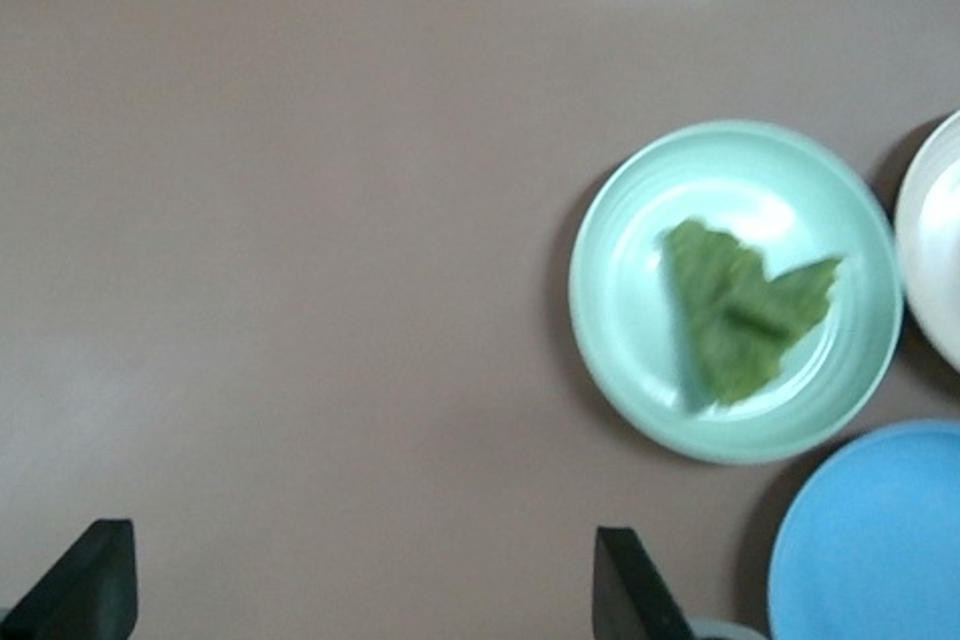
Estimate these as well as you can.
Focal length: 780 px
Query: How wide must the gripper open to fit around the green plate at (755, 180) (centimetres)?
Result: That'd be about 20.0 cm.
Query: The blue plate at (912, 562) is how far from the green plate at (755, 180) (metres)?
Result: Somewhere around 0.248 m.
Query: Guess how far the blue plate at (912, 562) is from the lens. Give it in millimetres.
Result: Close to 463 mm.
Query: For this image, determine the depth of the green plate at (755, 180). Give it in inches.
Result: Roughly 19.2 in.
